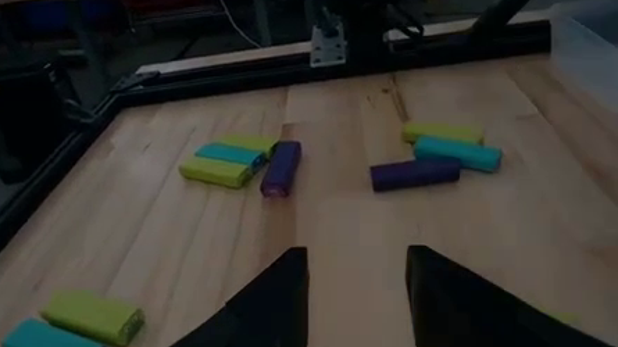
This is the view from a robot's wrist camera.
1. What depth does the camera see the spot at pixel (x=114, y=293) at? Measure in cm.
The depth of the spot at pixel (x=114, y=293) is 34.1 centimeters.
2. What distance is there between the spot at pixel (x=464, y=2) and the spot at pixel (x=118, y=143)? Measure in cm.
Taking depth into account, the spot at pixel (x=464, y=2) and the spot at pixel (x=118, y=143) are 340.0 centimeters apart.
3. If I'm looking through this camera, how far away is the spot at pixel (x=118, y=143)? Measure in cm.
The distance from the camera to the spot at pixel (x=118, y=143) is 56.6 centimeters.
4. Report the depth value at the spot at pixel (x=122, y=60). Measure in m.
From the lens, the spot at pixel (x=122, y=60) is about 3.434 meters away.
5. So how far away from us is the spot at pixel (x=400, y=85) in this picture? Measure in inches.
Relative to the camera, the spot at pixel (x=400, y=85) sits at a depth of 22.7 inches.
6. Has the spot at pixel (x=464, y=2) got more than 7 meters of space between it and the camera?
No.
